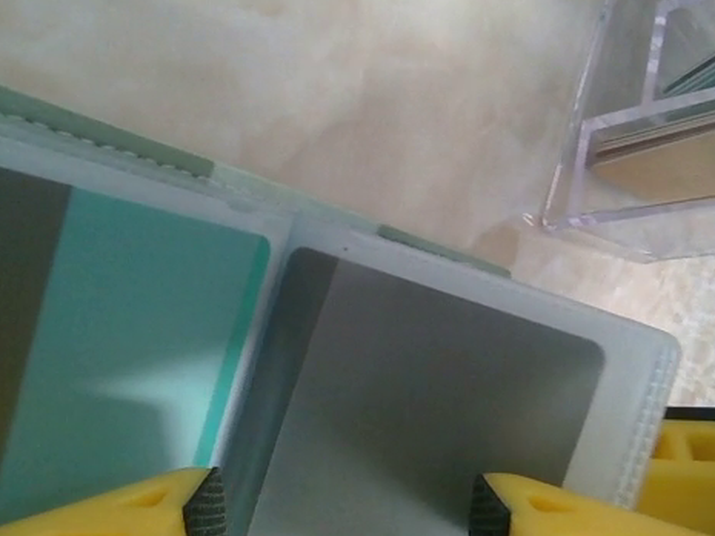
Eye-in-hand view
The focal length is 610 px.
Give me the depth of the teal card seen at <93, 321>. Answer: 81 millimeters.
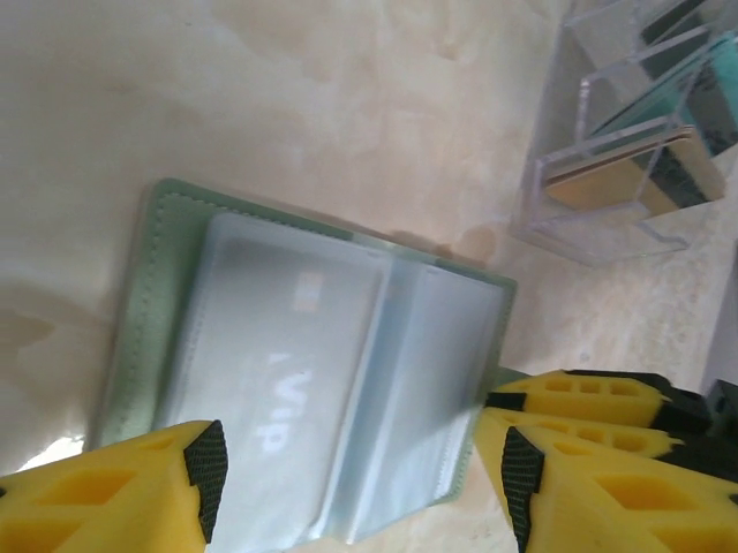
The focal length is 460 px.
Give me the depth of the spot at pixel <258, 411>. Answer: 122 millimeters.
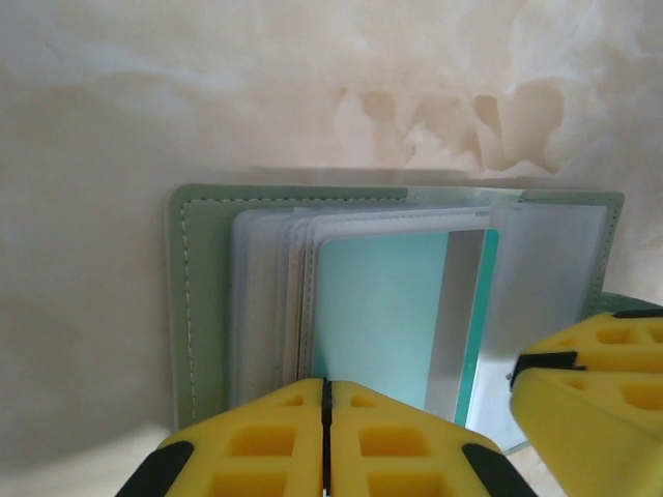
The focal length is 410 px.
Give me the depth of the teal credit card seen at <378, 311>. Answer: 103 millimeters.
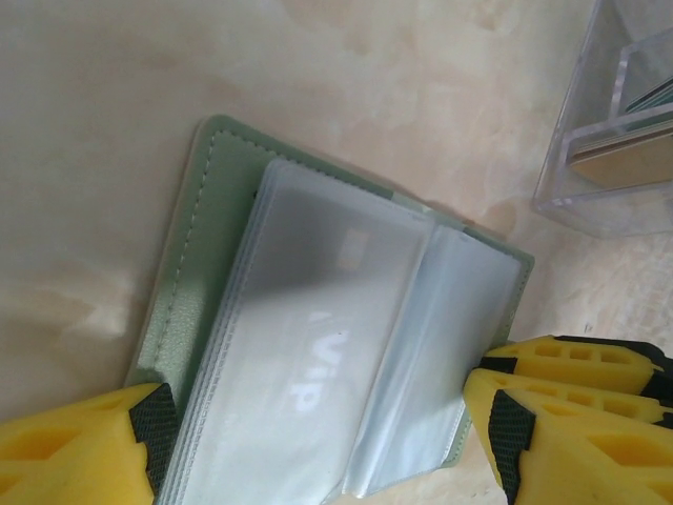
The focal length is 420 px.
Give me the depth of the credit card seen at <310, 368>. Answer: 110 millimeters.
